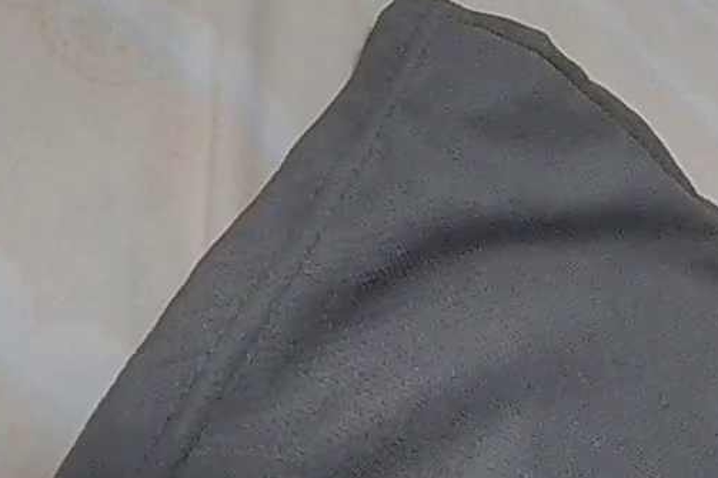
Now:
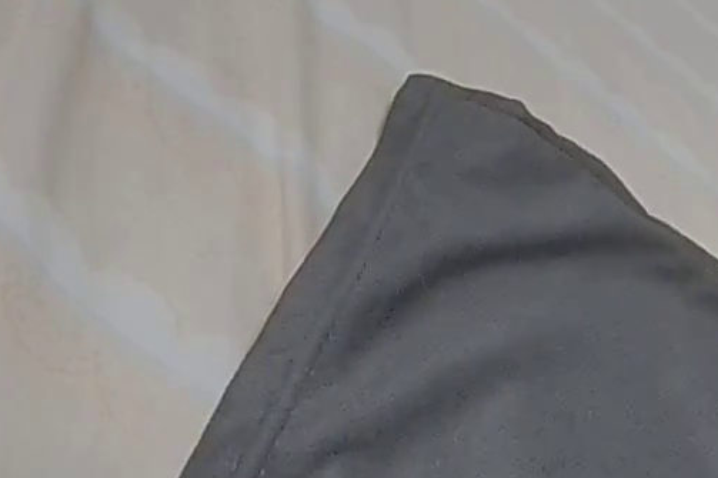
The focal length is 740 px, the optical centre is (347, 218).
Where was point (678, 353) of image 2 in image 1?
out of view
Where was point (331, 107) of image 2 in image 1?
[293, 23]
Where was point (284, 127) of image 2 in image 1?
[225, 42]
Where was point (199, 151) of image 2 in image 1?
[99, 65]
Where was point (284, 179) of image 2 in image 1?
[217, 110]
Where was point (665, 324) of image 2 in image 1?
[713, 334]
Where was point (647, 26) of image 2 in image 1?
out of view
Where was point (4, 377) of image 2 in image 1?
out of view
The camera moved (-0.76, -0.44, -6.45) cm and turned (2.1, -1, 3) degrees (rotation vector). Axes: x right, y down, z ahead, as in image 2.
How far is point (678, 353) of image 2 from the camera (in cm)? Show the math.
Same point in image 1: out of view, so can't triangulate
Depth: about 25.4 cm
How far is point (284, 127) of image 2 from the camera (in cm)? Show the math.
Same point in image 1: (225, 42)
Lens distortion: small
Without the rotation = (225, 42) rotated by (-2.1, 1, -3) degrees = (231, 77)
Disparity in x = 231 - 284 = -53 px
Pixels from centre = 231 - 347 = -116 px
Depth = (focal length * move right - pixels from centre * move ahead) / disparity = (740 * (-0.76) - (-116) * (-6.45)) / (-53) = (-562.4 - 748.2) / (-53) = -1310.6 / (-53) = 24.7 cm
